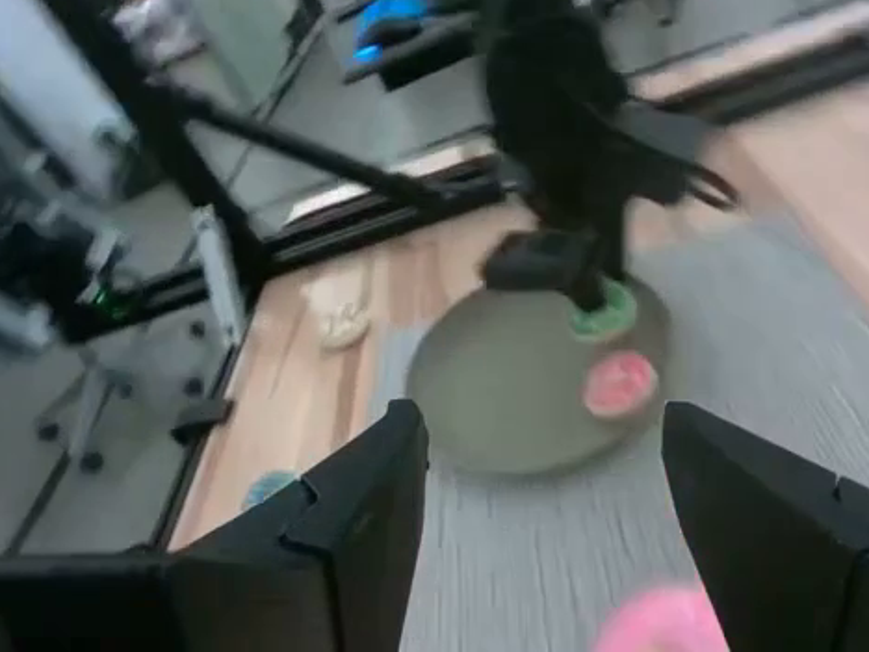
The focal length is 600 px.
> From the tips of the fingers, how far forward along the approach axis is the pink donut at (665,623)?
The pink donut at (665,623) is 9.0 centimeters ahead.
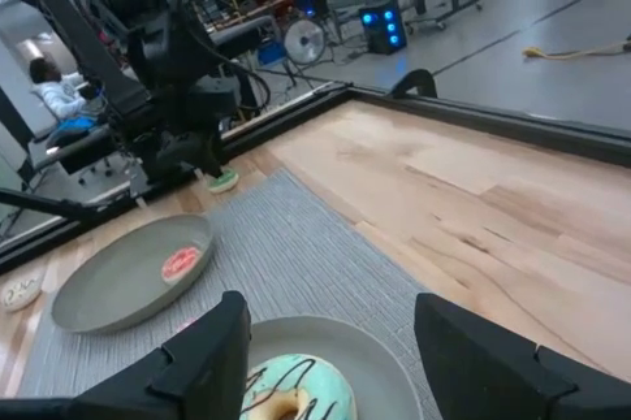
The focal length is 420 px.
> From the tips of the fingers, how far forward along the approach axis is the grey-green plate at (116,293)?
The grey-green plate at (116,293) is 32.3 centimeters ahead.
